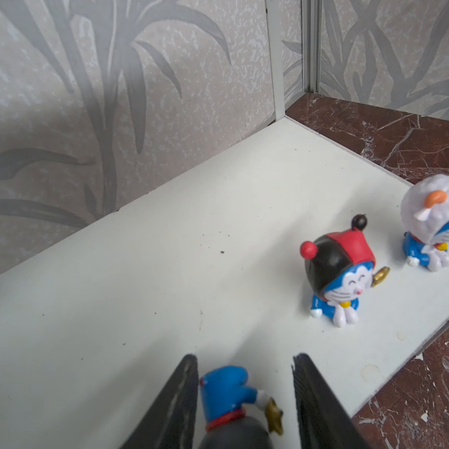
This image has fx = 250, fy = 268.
Comparing the red-black-headed toy near (338, 272) with the grey-headed blue toy near (226, 393), the object farther away from the gripper's fingertips is the red-black-headed toy.
The horizontal direction the white-headed toy near (436, 222) must move in the image to reach the grey-headed blue toy near (226, 393) is left.
Vertical direction of the grey-headed blue toy near (226, 393) from the white-headed toy near (436, 222) in the frame: down
